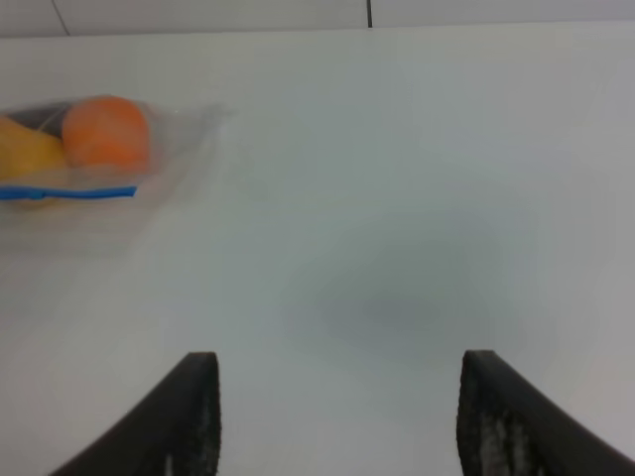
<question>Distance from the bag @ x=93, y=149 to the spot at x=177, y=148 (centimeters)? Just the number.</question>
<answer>9.1</answer>
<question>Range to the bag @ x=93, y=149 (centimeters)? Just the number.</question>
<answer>50.1</answer>
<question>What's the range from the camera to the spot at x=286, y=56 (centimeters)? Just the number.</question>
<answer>66.1</answer>
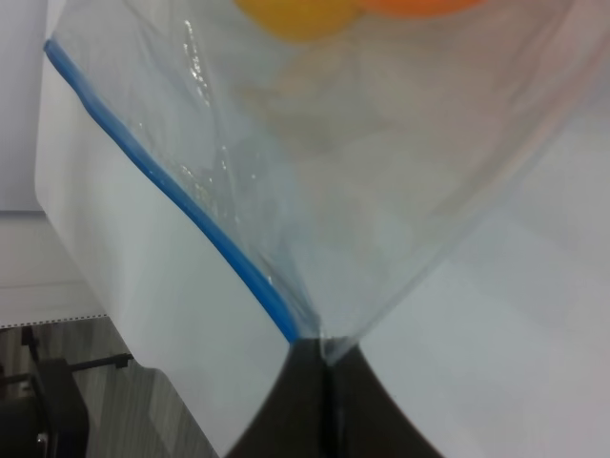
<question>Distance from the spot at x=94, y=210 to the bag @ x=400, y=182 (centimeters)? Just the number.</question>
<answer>36.8</answer>
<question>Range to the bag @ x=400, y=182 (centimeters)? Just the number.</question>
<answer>23.2</answer>
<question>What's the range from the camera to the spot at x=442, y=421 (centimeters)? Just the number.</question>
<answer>20.8</answer>
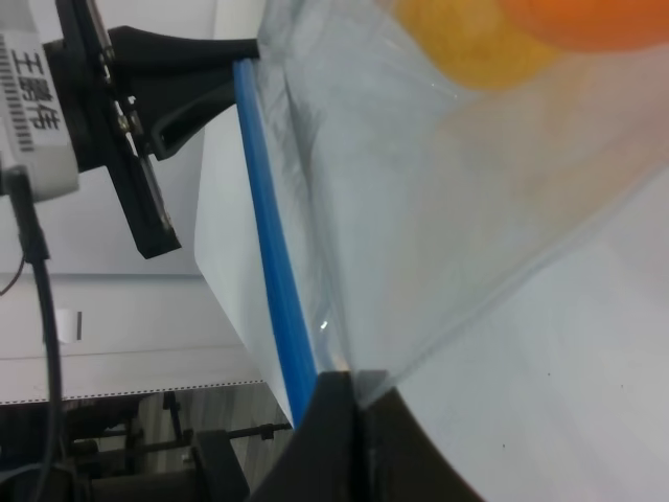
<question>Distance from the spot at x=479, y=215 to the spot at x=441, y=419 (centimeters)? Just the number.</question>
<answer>10.1</answer>
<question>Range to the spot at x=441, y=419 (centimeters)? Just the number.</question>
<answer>30.8</answer>
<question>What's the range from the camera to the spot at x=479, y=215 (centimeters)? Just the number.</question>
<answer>28.6</answer>
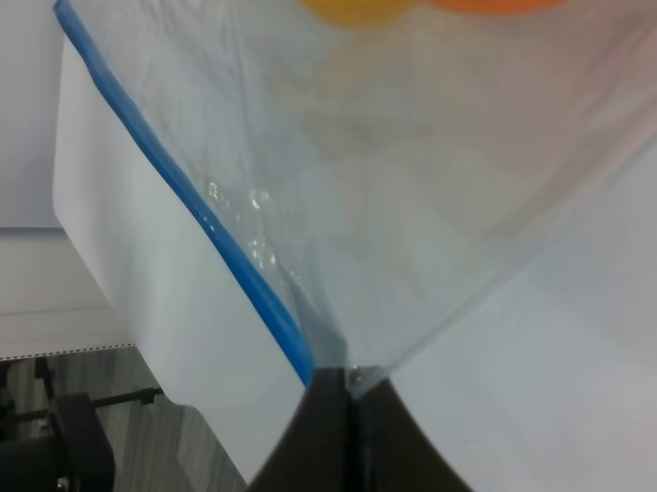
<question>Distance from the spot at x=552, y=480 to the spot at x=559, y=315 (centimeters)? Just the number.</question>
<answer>5.0</answer>
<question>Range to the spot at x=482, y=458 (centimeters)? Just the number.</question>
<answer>22.1</answer>
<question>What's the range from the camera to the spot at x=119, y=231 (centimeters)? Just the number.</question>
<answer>53.8</answer>
